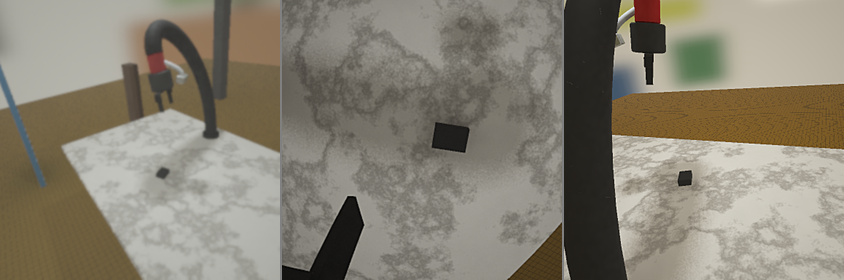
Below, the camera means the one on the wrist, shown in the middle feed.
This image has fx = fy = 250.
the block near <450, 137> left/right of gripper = left
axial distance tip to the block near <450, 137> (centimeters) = 27.7
